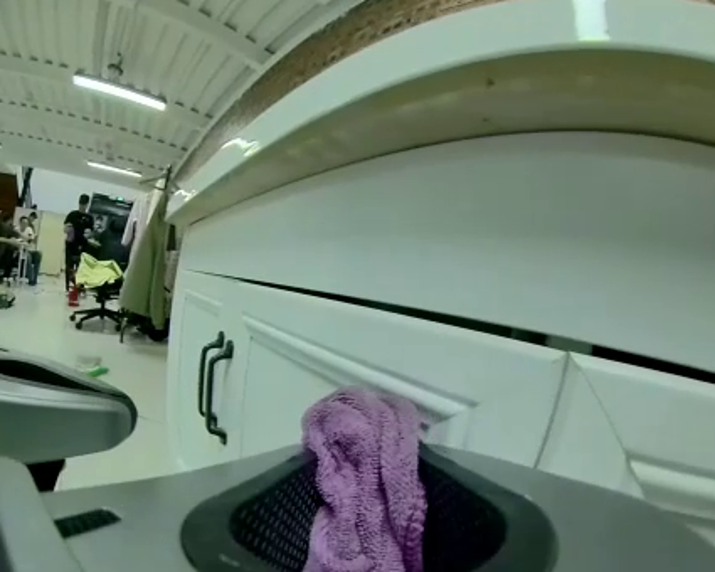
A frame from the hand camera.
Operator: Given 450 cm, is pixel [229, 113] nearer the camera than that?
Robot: Yes.
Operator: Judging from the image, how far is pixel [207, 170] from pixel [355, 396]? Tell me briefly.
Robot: They're about 31.5 cm apart.
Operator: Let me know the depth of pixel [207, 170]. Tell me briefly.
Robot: 27.8 cm from the camera.
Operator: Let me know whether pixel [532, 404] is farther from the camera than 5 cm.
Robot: Yes.
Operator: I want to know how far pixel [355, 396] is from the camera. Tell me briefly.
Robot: That's 10.5 cm.
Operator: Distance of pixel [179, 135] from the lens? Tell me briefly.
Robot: Looks like 330.5 cm.
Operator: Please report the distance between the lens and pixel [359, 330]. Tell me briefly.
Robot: Depth: 14.1 cm.
